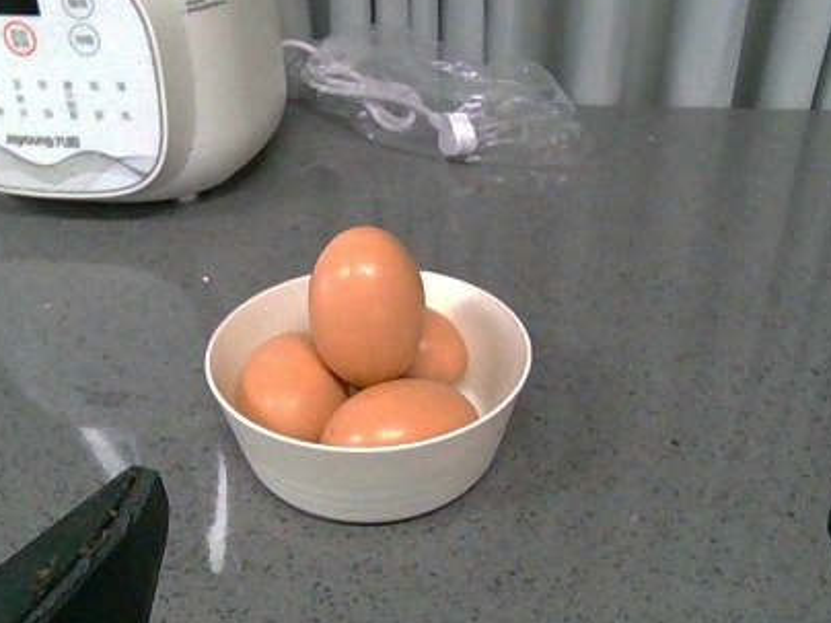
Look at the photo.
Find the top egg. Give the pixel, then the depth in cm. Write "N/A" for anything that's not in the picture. column 369, row 303, 28.4 cm
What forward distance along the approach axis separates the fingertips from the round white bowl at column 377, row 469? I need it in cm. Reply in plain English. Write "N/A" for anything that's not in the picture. Around 12.5 cm to go.
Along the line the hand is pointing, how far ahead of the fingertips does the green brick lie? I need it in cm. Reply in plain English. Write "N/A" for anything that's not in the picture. N/A
